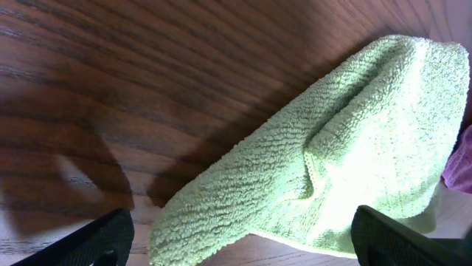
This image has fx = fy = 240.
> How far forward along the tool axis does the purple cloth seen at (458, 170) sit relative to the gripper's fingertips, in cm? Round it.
21
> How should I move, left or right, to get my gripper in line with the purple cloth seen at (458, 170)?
right
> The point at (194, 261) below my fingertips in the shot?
yes
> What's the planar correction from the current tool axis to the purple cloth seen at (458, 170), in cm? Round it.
right 31, down 12
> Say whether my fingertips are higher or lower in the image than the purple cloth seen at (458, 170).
lower
